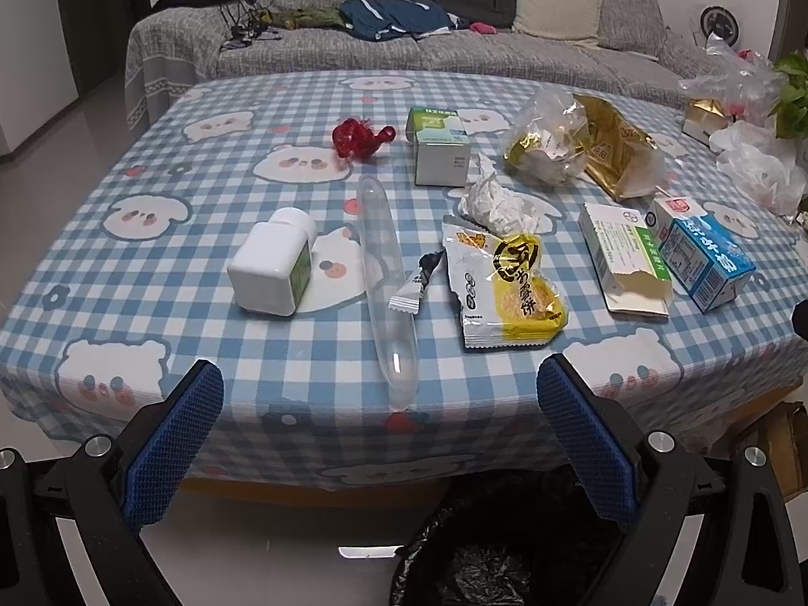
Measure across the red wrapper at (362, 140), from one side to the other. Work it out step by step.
Real size ≈ 4.3 cm
Edges: (358, 160), (367, 120)
Size in the image = sqrt((367 - 358)^2 + (160 - 120)^2) = 41 px
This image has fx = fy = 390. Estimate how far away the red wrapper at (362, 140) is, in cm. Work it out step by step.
Depth = focal length * real size / size in the image = 390 * 4.3 / 41 = 40.9 cm
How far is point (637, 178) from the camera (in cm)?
33.3
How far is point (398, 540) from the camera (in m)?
0.50
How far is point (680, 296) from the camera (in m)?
0.26
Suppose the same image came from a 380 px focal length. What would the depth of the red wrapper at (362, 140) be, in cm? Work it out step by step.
Depth = focal length * real size / size in the image = 380 * 4.3 / 41 = 39.9 cm
